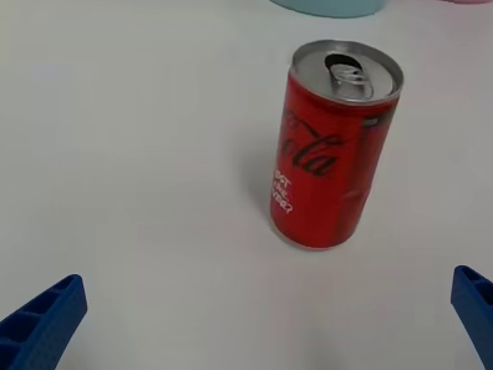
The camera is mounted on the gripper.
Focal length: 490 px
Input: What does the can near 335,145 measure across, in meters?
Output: Around 0.050 meters, I'd say.
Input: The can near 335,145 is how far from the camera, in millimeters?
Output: 217 millimeters.
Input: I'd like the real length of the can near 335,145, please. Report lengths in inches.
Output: That's around 4.3 inches.
